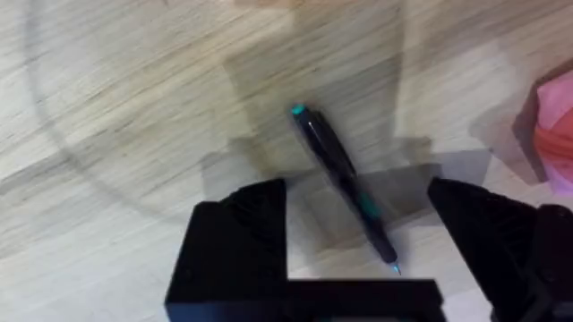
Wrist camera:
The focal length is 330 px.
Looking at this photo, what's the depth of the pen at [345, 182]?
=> ~202 millimeters
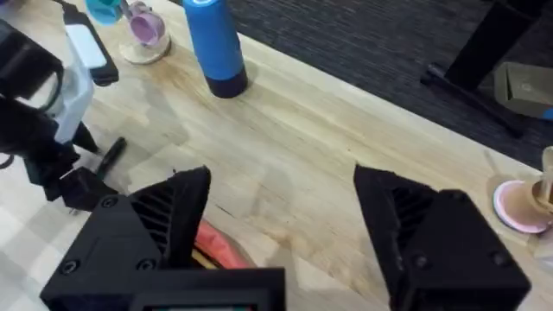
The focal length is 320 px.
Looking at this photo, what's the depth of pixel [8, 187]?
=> ~529 millimeters
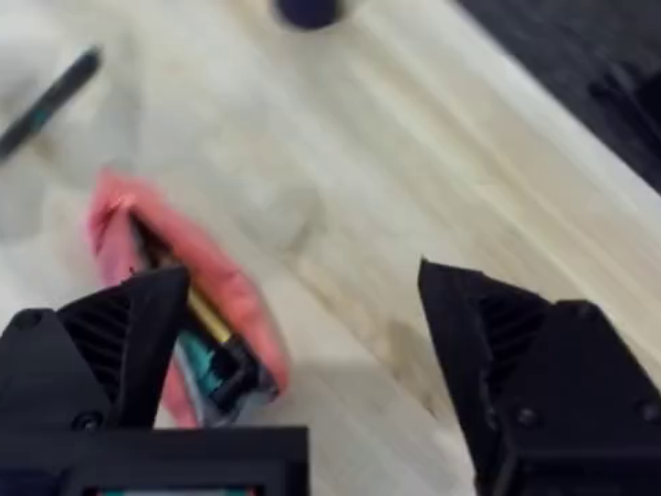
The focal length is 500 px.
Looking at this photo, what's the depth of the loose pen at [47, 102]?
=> ~452 millimeters
